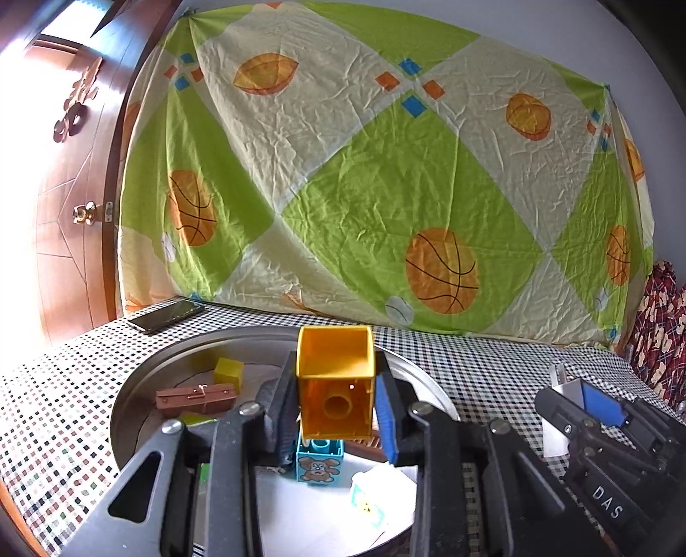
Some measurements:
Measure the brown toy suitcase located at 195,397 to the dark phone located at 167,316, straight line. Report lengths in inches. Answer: roughly 12.1 inches
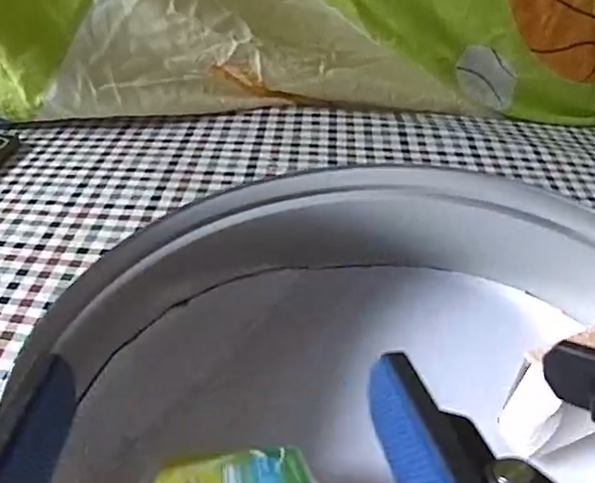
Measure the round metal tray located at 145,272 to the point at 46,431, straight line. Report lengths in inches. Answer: roughly 5.2 inches
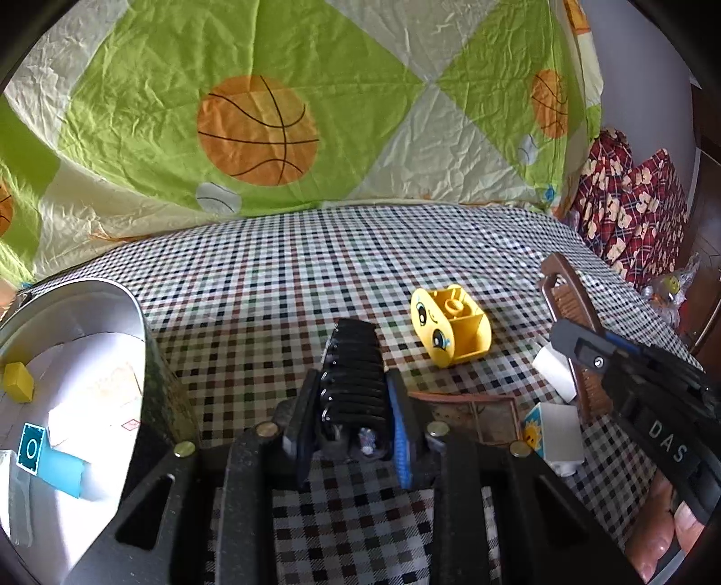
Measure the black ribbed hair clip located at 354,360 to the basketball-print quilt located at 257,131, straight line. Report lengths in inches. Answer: roughly 12.3 inches
